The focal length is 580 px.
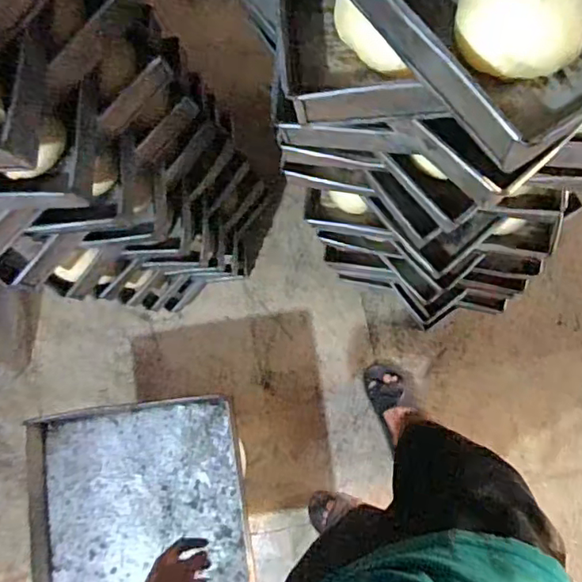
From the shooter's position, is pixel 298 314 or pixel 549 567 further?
pixel 298 314

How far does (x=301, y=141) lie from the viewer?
0.665 meters

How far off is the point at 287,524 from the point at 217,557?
1.365 feet

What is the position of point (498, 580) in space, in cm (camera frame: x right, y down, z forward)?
(18.6, 25.9, 51.2)

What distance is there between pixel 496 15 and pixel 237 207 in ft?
3.403

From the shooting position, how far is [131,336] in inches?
67.37

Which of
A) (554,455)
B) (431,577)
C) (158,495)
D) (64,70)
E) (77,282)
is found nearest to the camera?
(431,577)

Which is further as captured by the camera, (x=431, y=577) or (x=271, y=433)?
(x=271, y=433)

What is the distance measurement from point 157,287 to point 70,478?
463 millimetres

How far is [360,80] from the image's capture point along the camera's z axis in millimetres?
532

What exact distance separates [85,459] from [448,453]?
0.826 metres

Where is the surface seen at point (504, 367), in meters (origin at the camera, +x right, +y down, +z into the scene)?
(0.565, 0.202, 1.512)

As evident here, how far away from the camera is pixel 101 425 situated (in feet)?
4.062

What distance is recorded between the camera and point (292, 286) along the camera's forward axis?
1.628 m

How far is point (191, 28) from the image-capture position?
1814 millimetres

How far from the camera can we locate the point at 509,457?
1480 millimetres

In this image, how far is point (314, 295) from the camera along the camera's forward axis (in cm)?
160.2

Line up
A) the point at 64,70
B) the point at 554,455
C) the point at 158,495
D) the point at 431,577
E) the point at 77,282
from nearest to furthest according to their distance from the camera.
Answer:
the point at 431,577, the point at 64,70, the point at 77,282, the point at 158,495, the point at 554,455

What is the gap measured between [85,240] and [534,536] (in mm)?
778

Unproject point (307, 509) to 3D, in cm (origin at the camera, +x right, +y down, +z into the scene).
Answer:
(4.5, 58.0, 153.8)

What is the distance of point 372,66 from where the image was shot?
520mm

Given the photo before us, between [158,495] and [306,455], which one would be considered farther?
[306,455]

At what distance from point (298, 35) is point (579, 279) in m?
1.205
